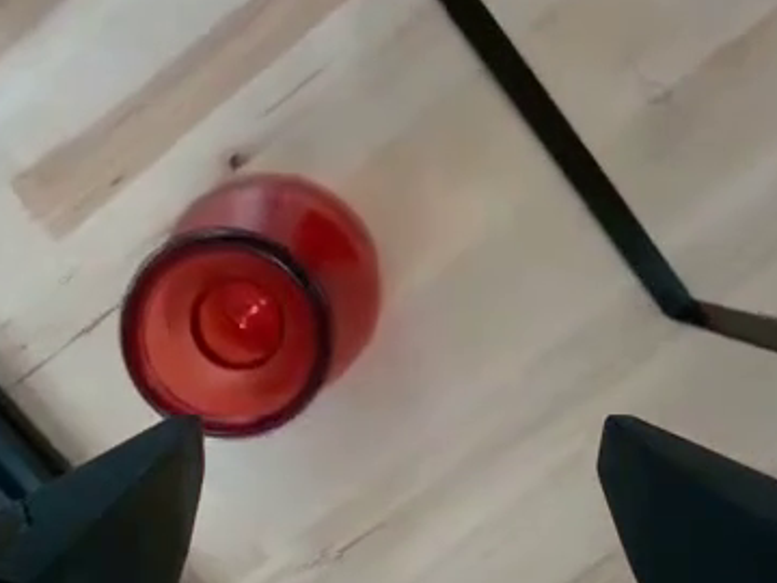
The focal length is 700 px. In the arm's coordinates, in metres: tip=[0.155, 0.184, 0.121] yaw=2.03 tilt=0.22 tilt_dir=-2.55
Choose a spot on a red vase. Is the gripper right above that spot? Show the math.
Red vase: at (253, 296)
Going straight down, the gripper lands at: (390, 333)
Gap right in the picture ≈ -0.031 m
Gap up in the picture ≈ 0.021 m
Picture right, in the arm's axes = (cos(yaw), sin(yaw)) = (cos(2.03), sin(2.03)) = (-0.443, 0.896)
Picture up, in the arm's axes = (-sin(yaw), cos(yaw)) = (-0.896, -0.443)
Move = gap right × picture right + gap up × picture up = -0.031 × (-0.443, 0.896) + 0.021 × (-0.896, -0.443) = (-0.005, -0.037) m
Target = tip + move = (0.155, 0.184) + (-0.005, -0.037) = (0.150, 0.147) m
Length of the move = √((-0.005)² + (-0.037)²) = 0.037 m
Lined up (within 0.02 m)? 0.037 ≥ 0.02, so no
